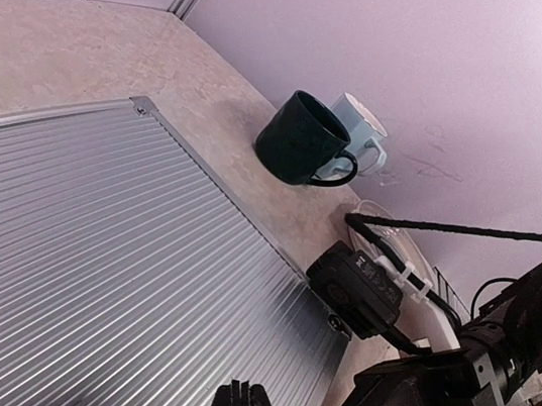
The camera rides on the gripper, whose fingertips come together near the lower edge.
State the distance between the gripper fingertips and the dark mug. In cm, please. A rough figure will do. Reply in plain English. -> Approximately 33 cm.
